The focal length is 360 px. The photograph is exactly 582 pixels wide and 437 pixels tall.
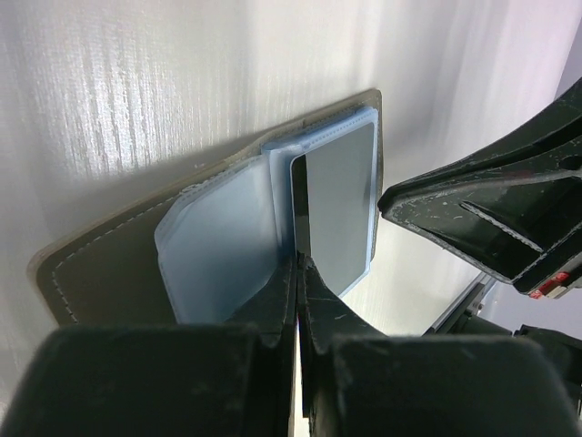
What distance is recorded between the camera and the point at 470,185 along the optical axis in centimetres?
16.2

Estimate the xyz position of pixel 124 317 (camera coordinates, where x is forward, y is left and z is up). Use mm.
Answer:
(104, 51, -29)

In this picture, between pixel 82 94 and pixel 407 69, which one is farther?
pixel 407 69

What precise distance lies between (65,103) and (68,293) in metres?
0.047

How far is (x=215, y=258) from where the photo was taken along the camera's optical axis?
0.383ft

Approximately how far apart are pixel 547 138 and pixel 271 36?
5.46 inches

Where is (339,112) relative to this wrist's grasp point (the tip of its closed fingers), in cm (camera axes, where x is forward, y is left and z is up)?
(0.6, -1.8, 6.6)

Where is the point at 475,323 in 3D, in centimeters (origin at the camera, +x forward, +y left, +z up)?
(46.3, -23.6, -13.7)

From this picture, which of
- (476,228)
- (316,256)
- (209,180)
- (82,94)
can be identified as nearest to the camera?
(82,94)

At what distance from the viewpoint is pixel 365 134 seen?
16.0 centimetres

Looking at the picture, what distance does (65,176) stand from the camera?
86mm

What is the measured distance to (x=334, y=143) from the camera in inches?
5.67

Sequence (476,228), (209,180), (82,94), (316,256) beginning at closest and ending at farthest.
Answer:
(82,94) → (209,180) → (316,256) → (476,228)

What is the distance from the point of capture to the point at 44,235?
8.6 centimetres

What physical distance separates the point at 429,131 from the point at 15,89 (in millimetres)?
224

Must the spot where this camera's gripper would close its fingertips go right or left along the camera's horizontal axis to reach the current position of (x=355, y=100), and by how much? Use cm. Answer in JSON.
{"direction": "right", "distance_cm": 2.6}

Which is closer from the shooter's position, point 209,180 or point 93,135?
point 93,135

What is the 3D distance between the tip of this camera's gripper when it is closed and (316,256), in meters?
0.012

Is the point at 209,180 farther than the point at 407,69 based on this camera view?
No

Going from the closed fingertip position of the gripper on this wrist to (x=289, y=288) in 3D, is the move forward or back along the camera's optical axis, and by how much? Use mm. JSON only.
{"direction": "back", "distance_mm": 44}

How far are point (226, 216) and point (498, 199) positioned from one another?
13.2 cm

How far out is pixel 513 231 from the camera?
17.2cm

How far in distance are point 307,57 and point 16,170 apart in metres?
0.101

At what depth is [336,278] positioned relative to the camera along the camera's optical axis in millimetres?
179

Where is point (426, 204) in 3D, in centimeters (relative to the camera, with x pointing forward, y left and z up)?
(16.8, -6.2, 0.7)

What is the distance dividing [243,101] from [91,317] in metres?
0.080

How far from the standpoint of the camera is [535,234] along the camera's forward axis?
0.580ft
